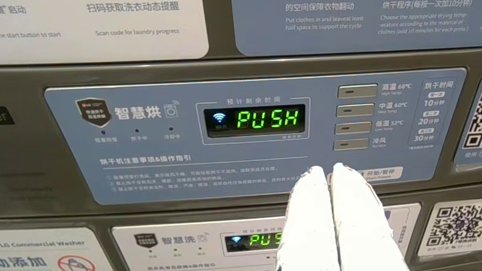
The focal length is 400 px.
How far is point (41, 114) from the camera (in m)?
0.258
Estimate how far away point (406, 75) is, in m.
0.270
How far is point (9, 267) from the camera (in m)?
0.370
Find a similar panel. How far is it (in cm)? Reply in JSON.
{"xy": [247, 132], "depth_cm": 28.6}
